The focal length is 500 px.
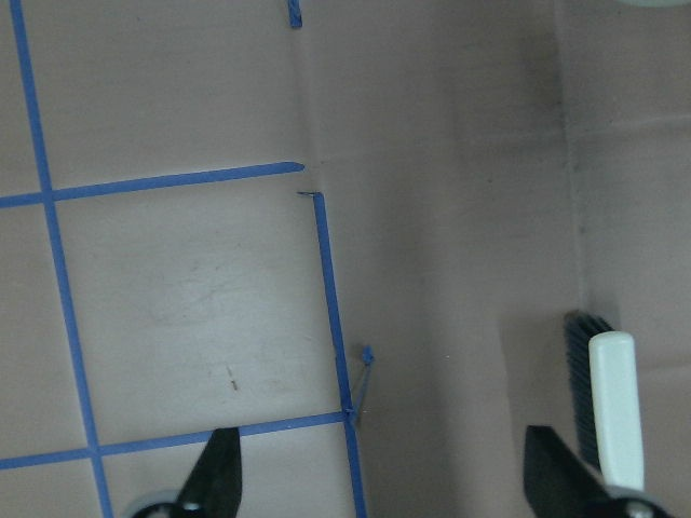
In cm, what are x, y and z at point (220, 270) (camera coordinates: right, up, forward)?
(-11.7, -0.8, 46.1)

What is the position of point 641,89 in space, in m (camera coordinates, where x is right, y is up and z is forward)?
(0.275, 0.161, 0.467)

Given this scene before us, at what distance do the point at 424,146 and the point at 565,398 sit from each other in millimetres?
279

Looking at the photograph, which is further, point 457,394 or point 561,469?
point 457,394

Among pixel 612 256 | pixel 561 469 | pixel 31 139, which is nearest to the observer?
pixel 561 469

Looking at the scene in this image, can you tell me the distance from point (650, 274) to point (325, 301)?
313 millimetres

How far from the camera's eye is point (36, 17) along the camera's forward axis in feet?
1.430

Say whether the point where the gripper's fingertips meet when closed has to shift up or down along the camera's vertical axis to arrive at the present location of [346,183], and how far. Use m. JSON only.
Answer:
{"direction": "up", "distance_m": 0.129}

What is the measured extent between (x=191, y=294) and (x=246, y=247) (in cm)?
6.6

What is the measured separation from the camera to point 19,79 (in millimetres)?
439

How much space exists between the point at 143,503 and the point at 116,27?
43.7 cm

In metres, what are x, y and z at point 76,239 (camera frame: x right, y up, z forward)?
(-0.246, 0.020, 0.452)

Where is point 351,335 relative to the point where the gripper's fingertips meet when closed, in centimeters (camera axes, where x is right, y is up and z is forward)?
(-0.9, -1.2, 31.1)

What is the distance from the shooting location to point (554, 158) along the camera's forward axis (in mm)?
468

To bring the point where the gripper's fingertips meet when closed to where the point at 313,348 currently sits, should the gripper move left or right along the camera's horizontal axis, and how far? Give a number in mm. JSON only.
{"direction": "left", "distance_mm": 45}

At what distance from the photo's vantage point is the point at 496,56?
0.458 metres

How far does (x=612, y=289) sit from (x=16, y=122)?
1.867ft

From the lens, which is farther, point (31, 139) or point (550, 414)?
point (550, 414)

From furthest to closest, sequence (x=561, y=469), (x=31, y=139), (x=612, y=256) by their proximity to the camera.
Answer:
(x=612, y=256)
(x=31, y=139)
(x=561, y=469)

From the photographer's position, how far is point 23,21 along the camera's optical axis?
1.428 ft

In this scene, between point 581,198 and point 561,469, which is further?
point 581,198

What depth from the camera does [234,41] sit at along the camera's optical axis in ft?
1.464

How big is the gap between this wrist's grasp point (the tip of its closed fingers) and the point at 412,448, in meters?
0.349

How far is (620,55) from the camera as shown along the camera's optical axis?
1.523ft

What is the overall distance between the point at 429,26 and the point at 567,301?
287 mm

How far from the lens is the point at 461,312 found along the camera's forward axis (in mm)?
475

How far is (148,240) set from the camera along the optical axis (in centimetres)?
45.6
